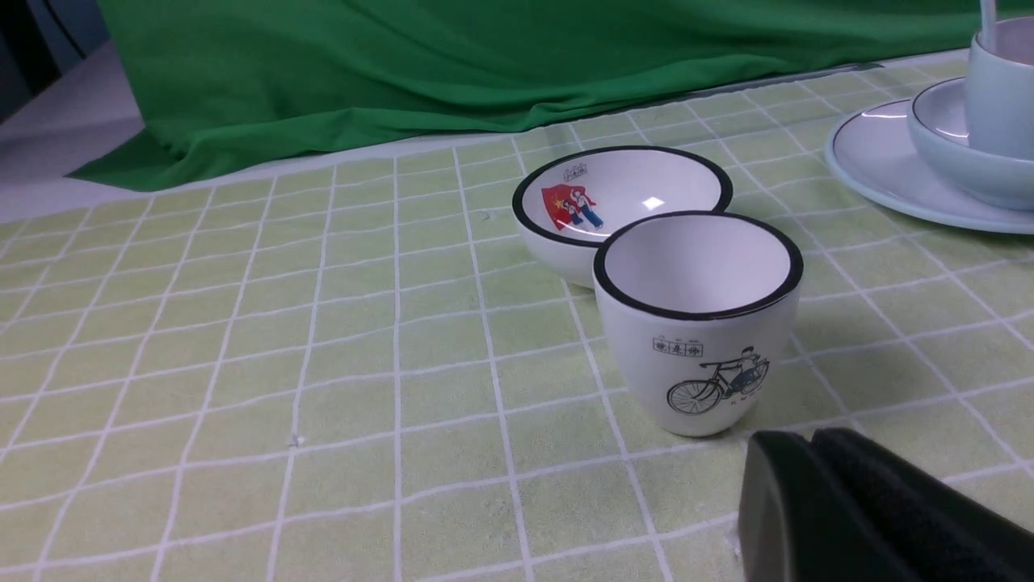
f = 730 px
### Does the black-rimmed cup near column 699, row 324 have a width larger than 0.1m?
Nope

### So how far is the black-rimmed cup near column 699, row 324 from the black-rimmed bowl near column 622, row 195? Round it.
The distance is about 19cm.

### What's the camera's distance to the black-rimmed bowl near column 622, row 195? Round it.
43cm from the camera.

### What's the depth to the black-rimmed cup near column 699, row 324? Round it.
I'd estimate 25cm.

